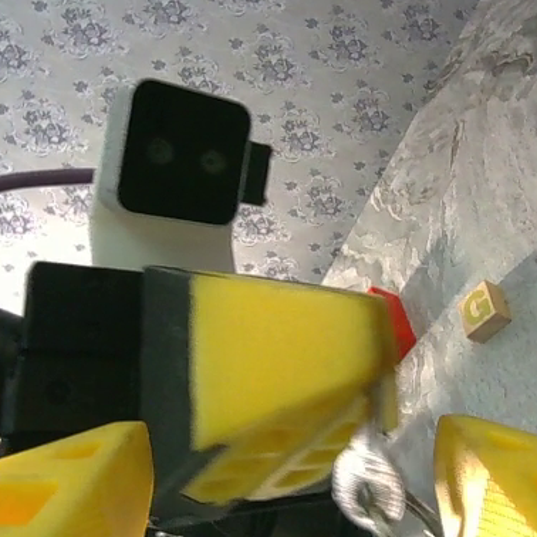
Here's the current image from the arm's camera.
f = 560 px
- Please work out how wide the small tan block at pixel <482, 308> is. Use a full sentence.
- The small tan block at pixel <482, 308> measures 3.4cm across.
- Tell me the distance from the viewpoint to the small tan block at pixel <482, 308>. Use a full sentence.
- The z-distance from the camera to the small tan block at pixel <482, 308> is 36.6cm.
